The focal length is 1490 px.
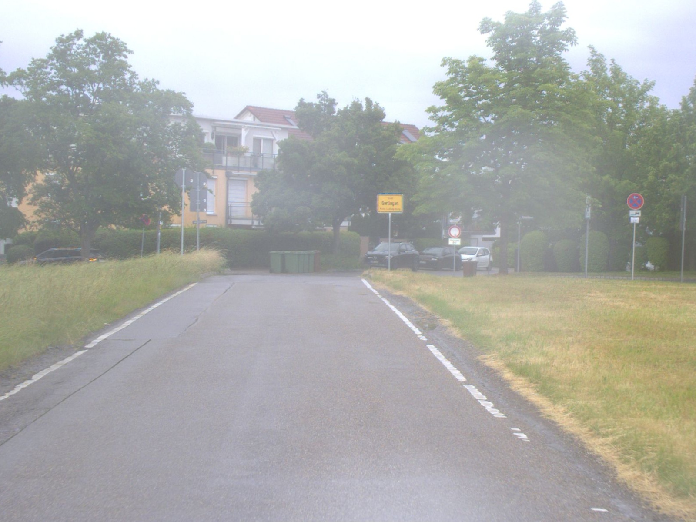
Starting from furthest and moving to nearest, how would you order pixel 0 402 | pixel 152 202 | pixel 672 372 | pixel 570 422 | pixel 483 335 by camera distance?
pixel 152 202, pixel 483 335, pixel 672 372, pixel 0 402, pixel 570 422

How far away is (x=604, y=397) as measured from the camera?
13.9 meters

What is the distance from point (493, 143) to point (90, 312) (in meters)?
30.4

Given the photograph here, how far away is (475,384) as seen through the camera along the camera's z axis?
15.7 metres

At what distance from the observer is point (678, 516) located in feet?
28.1

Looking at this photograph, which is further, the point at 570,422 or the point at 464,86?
the point at 464,86

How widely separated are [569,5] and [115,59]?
19.0m

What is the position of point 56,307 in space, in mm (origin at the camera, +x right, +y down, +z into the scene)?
(-3979, 628, 20319)

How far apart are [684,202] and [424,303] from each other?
33625 millimetres

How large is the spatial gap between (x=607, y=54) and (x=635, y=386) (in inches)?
2341

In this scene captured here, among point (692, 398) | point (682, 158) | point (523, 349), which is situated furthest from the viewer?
point (682, 158)

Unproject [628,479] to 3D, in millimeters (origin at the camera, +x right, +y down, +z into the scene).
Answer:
(1832, 1419, 9746)

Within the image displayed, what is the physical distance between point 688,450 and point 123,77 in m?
50.4

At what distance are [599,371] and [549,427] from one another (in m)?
4.33

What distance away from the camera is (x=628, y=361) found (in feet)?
56.6

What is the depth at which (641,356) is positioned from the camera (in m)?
17.6

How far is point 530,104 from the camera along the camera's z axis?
1977 inches

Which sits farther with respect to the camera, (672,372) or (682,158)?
(682,158)

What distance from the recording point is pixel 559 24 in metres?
52.4

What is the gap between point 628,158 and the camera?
70.0m

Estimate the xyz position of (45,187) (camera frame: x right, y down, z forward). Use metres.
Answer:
(-14.77, -3.56, 72.86)

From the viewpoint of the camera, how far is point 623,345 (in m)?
18.9

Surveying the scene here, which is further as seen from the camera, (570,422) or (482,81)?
(482,81)
